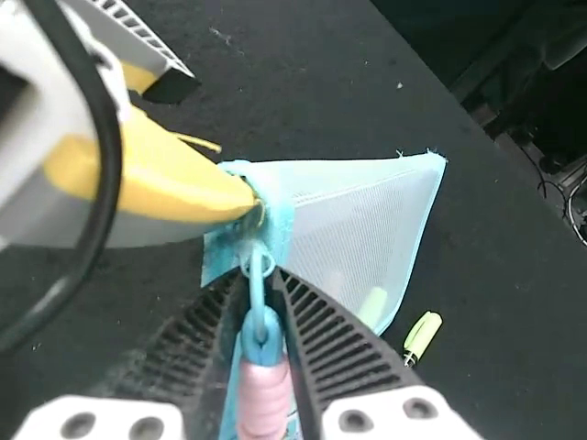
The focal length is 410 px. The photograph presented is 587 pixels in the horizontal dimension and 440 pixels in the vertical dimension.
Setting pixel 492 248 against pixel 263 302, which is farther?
pixel 492 248

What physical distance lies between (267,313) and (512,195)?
35.9 centimetres

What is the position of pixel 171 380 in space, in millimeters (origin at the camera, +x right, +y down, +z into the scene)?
(-27, 33, 86)

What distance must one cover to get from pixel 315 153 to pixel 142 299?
0.578ft

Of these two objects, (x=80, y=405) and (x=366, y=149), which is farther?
(x=366, y=149)

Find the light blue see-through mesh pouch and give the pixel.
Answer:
(359, 229)

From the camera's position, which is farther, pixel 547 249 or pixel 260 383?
pixel 547 249

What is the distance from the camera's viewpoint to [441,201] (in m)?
0.379

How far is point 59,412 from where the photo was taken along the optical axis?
74 millimetres

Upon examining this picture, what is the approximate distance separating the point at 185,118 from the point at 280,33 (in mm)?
136

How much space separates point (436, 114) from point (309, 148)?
0.146 metres

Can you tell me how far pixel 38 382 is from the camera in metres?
0.236

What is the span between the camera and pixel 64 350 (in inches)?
9.67

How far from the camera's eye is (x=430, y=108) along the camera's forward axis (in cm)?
40.9

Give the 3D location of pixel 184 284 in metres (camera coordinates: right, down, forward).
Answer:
(-0.079, 0.044, 0.281)

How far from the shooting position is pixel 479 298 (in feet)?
1.144

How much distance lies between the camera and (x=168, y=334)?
0.099 m

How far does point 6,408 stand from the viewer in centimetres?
22.7
